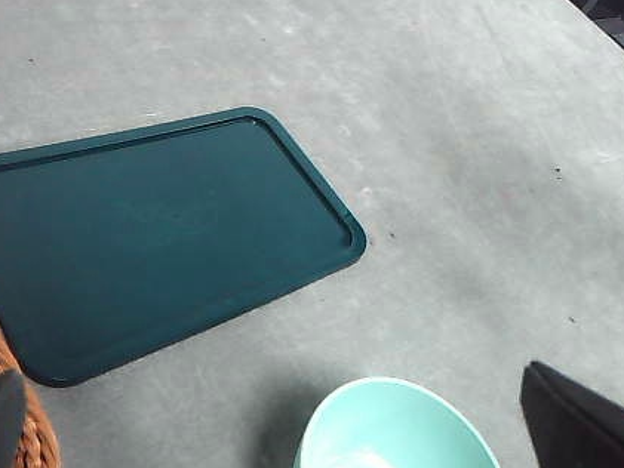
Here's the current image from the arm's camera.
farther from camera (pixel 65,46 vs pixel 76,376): Pixel 65,46
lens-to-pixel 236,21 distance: 639 mm
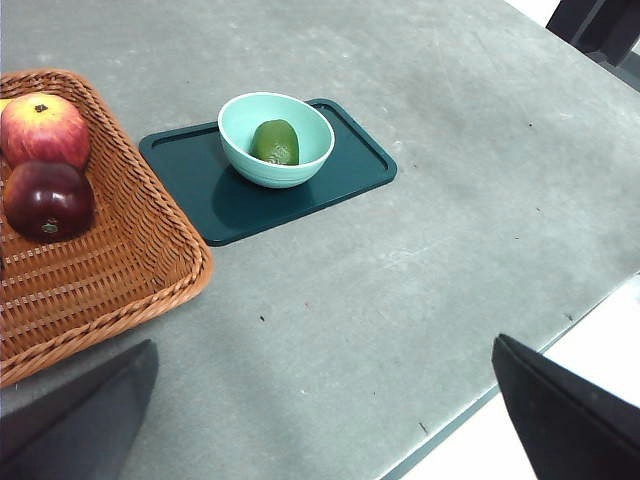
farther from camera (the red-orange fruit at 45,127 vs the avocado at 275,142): The avocado
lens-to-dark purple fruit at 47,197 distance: 347 mm
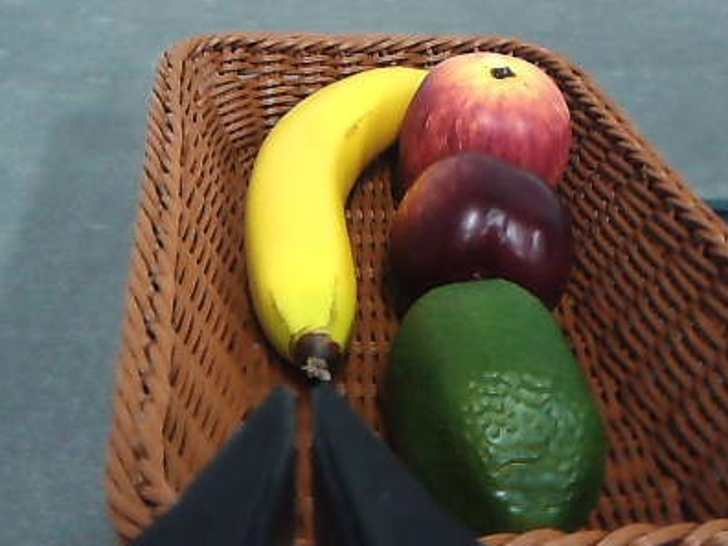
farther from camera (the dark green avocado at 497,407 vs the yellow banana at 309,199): The yellow banana
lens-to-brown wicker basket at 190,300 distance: 245 mm
